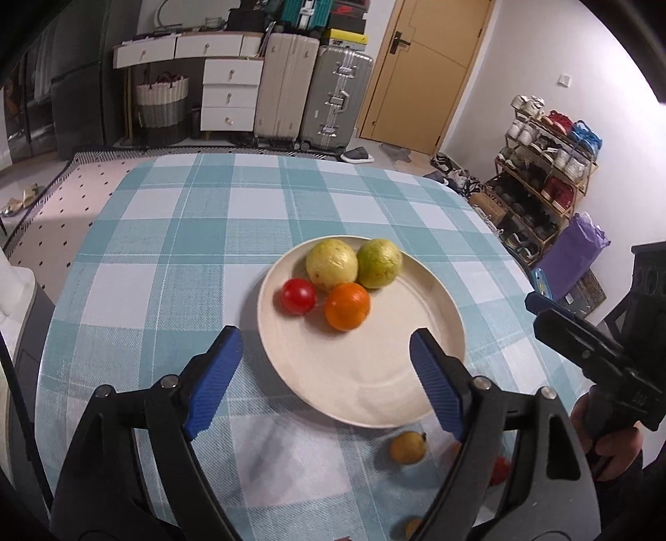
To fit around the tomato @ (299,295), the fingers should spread 31 mm.
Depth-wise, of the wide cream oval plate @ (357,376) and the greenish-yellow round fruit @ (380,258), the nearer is the wide cream oval plate.
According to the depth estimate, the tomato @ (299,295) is 216 mm from the camera.
